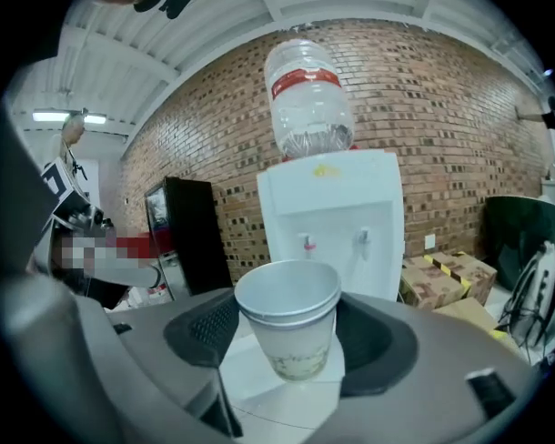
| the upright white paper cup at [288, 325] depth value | 6.5 cm |
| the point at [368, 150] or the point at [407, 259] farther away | The point at [407, 259] |
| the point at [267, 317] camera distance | 6.7 cm |
